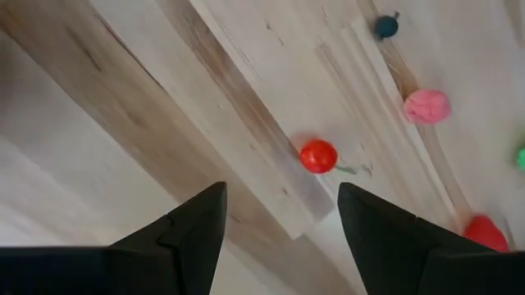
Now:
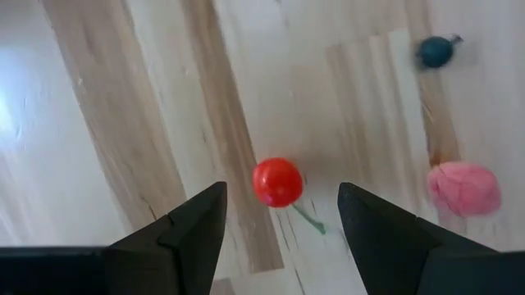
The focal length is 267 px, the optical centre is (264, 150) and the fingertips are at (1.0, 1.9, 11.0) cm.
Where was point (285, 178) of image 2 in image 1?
[324, 151]
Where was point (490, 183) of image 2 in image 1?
[444, 100]
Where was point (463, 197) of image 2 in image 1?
[432, 113]
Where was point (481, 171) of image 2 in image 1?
[436, 94]
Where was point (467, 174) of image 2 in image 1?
[430, 98]
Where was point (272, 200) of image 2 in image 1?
[319, 169]
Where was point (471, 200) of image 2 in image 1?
[436, 113]
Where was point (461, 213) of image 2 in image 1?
[432, 122]
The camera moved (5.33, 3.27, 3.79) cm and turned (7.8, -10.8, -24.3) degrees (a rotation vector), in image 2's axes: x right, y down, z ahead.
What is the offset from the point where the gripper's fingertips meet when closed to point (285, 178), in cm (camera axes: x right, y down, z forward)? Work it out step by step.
Match in image 1: (324, 151)
Lens distortion: small
Corrected for the turn = (324, 151) rotated by (-7.8, 10.8, 24.3) degrees = (366, 226)
Disparity in x = 366 - 285 = 81 px
Pixels from centre = 366 - 264 = 102 px
Depth = (focal length * move right - pixels from centre * move ahead) / disparity = (267 * 5.33 - 102 * 3.79) / 81 = (1423.11 - 386.58) / 81 = 1036.53 / 81 = 12.8 cm
Right of the camera = (x - centre x) * depth / focal length = (285 - 264) * 12.8 / 267 = 1.0 cm
Down from the camera = (y - centre y) * depth / focal length = (178 - 150) * 12.8 / 267 = 1.3 cm
Offset = (right, down, depth) - fingertips = (1.0, 1.3, 12.8) - (1.0, 1.9, 11.0) = (0.0, -0.6, 1.8) cm
If I closed now, would that point be between the fingertips? no
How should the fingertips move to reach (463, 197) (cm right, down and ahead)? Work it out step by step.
Match in image 1: (432, 113)
Lens distortion: small
Corrected for the turn = (432, 113) rotated by (-7.8, 10.8, 24.3) degrees = (506, 242)
Disparity in y = 242 - 197 = 45 px
Pixels from centre = 242 - 150 = 92 px
Depth = (focal length * move down - pixels from centre * move ahead) / disparity = (267 * 3.27 - 92 * 3.79) / 45 = (873.09 - 348.68) / 45 = 524.41 / 45 = 11.7 cm
Right of the camera: about 8.9 cm
Down from the camera: about 2.1 cm
Offset = (right, down, depth) - fingertips = (8.9, 2.1, 11.7) - (1.0, 1.9, 11.0) = (7.9, 0.2, 0.7) cm
If I closed now, would that point be between the fingertips? no
